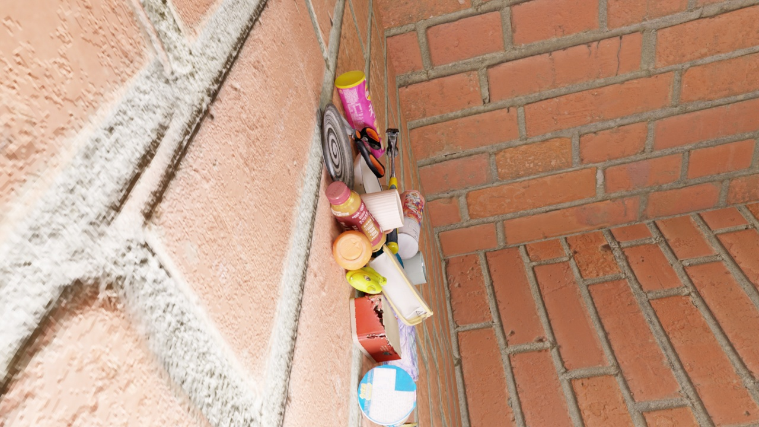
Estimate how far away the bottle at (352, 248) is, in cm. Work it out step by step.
Edges: (332, 250), (372, 250)
Actual size across the line of sight ≈ 7.2 cm
Apparent size = 372 - 332 = 40 px
Focal length ≈ 540 px
Depth = focal length × actual size / apparent size = 540 × 7.2 / 40 = 97.2 cm
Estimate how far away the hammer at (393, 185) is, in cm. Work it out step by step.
Edges: (392, 128), (392, 252)
Actual size across the line of sight ≈ 28.3 cm
Apparent size = 252 - 128 = 124 px
Depth = focal length × actual size / apparent size = 540 × 28.3 / 124 = 123.2 cm
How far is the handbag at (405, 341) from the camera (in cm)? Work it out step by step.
Edges: (392, 310), (416, 381)
Actual size across the line of sight ≈ 16.5 cm
Apparent size = √((416 - 392)² + (381 - 310)²) = 75 px
Depth = focal length × actual size / apparent size = 540 × 16.5 / 75 = 118.8 cm
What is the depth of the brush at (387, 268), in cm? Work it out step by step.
Edges: (383, 245), (408, 291)
Actual size across the line of sight ≈ 11.9 cm
Apparent size = √((408 - 383)² + (291 - 245)²) = 52 px
Depth = focal length × actual size / apparent size = 540 × 11.9 / 52 = 123.6 cm
